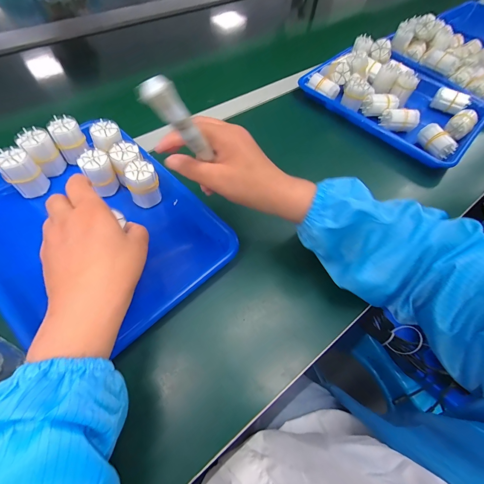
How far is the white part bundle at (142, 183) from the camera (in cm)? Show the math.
Endpoints: (132, 161), (154, 206)
True span ≈ 6.9 cm
Apparent span = √((154 − 132)² + (206 − 161)²) = 50 px
Focal length ≈ 280 px
Depth = focal length × true span / apparent span = 280 × 6.9 / 50 = 38.6 cm
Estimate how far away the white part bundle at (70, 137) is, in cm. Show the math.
Endpoints: (51, 119), (76, 164)
True span ≈ 7.5 cm
Apparent span = √((76 − 51)² + (164 − 119)²) = 51 px
Depth = focal length × true span / apparent span = 280 × 7.5 / 51 = 41.2 cm
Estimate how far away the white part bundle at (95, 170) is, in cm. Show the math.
Endpoints: (86, 150), (114, 194)
True span ≈ 7.1 cm
Apparent span = √((114 − 86)² + (194 − 150)²) = 52 px
Depth = focal length × true span / apparent span = 280 × 7.1 / 52 = 38.2 cm
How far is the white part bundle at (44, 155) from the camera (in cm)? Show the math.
Endpoints: (23, 129), (63, 172)
True span ≈ 8.3 cm
Apparent span = √((63 − 23)² + (172 − 129)²) = 59 px
Depth = focal length × true span / apparent span = 280 × 8.3 / 59 = 39.4 cm
